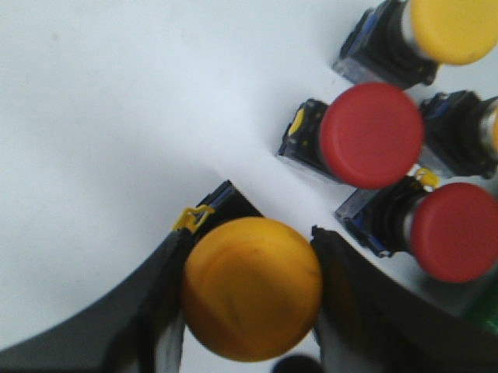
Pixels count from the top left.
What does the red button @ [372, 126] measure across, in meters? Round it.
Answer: 0.04 meters
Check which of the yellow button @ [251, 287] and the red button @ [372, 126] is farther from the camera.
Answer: The red button
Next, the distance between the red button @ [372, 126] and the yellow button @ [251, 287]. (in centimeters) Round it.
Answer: 7 centimeters
